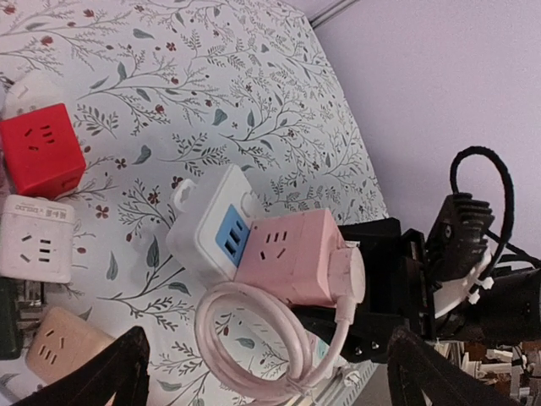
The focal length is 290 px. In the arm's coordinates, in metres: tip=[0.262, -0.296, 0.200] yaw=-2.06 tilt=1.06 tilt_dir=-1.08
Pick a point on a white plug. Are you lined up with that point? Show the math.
White plug: pixel (36, 227)
Going straight down, the gripper lands at: (114, 312)
Offset right in the picture ≈ -0.082 m
Offset up in the picture ≈ 0.052 m
Picture right, in the arm's axes = (cos(yaw), sin(yaw)) = (cos(-2.06), sin(-2.06)) = (-0.470, -0.883)
Picture up, in the arm's axes = (-sin(yaw), cos(yaw)) = (0.883, -0.470)
Move = offset right × picture right + offset up × picture up = -0.082 × (-0.470, -0.883) + 0.052 × (0.883, -0.470) = (0.084, 0.048) m
Target = tip + move = (0.262, -0.296) + (0.084, 0.048) = (0.346, -0.248) m
Length of the move = √(0.084² + 0.048²) = 0.097 m
Lined up (within 0.02 m)? 0.097 ≥ 0.02, so no
